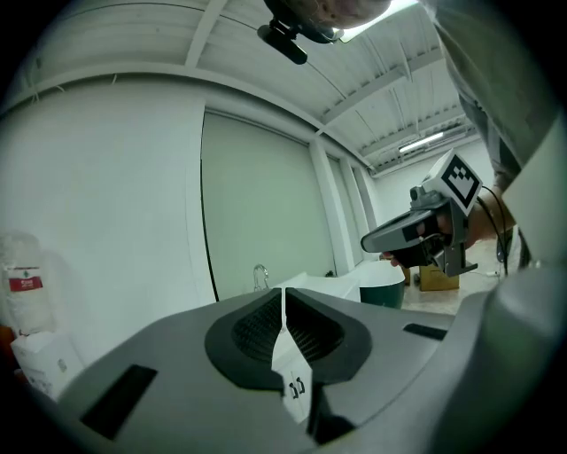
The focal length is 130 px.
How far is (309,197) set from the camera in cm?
165.9

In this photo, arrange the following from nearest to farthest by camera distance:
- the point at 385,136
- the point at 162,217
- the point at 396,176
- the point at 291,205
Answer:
the point at 162,217
the point at 291,205
the point at 385,136
the point at 396,176

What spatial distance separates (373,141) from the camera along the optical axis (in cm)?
241.8

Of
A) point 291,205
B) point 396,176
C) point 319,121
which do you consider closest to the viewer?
point 291,205

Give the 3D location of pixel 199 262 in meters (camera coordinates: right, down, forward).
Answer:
(-0.469, 0.203, 0.670)

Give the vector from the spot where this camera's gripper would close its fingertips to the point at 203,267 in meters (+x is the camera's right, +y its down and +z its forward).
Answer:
(-0.460, 0.181, 0.566)

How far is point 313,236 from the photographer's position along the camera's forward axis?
154.5cm

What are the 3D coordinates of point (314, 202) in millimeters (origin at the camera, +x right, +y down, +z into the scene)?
(401, -306, 1699)

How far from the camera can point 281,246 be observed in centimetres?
122.0

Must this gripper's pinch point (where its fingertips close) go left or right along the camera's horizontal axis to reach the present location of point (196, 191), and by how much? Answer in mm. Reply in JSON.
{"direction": "left", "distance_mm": 543}

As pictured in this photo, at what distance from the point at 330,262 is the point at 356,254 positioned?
916mm

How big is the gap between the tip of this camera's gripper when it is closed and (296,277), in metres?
1.047

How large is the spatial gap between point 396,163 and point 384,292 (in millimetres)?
4232

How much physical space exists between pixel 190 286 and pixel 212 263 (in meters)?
0.233

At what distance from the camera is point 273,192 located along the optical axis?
50.94 inches

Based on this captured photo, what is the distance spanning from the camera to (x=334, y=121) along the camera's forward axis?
62.60 inches

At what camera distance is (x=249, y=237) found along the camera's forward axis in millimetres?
1043

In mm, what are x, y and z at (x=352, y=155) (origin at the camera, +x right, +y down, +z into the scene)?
(1624, -1662, 2738)

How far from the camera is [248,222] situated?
41.84 inches

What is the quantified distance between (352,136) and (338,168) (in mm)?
740

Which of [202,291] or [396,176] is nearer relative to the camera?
[202,291]

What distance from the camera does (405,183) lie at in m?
3.152

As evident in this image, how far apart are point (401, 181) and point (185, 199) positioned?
509.5 centimetres

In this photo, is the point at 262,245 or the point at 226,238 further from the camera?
the point at 262,245

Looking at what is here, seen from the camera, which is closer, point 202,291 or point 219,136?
point 202,291

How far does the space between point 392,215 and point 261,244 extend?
4.381 m

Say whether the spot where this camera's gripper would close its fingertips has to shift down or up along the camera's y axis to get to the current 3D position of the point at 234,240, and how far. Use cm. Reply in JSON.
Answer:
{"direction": "down", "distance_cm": 5.6}
